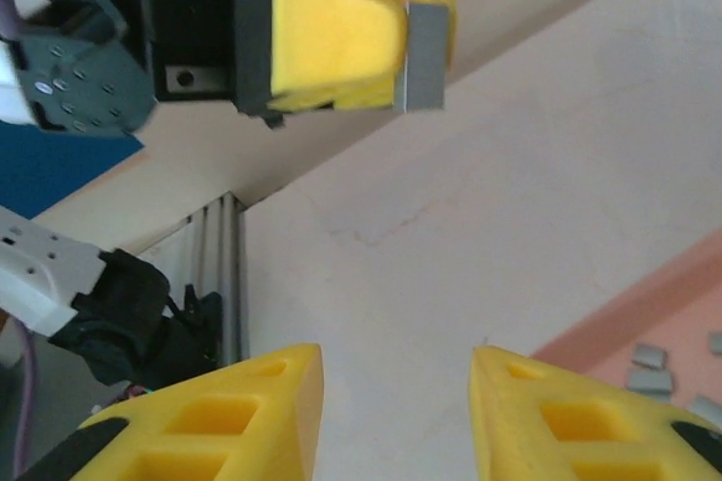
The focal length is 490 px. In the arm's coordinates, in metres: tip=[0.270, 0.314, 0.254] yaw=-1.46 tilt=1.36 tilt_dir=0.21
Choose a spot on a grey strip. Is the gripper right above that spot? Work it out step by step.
Grey strip: pixel (423, 58)
Spot straight below the gripper: below the image
Gap right in the image ≈ 0.021 m
Gap up in the image ≈ 0.064 m
Image right, in the arm's axes = (cos(yaw), sin(yaw)) = (cos(-1.46), sin(-1.46)) = (0.111, -0.994)
Image up, in the arm's axes = (-sin(yaw), cos(yaw)) = (0.994, 0.111)
Move = gap right × image right + gap up × image up = 0.021 × (0.111, -0.994) + 0.064 × (0.994, 0.111) = (0.066, -0.014) m
Goal = tip + move = (0.270, 0.314) + (0.066, -0.014) = (0.336, 0.300) m
Distance to move = √(0.066² + (-0.014)²) = 0.067 m
Lined up (within 0.02 m)? 0.067 ≥ 0.02, so no
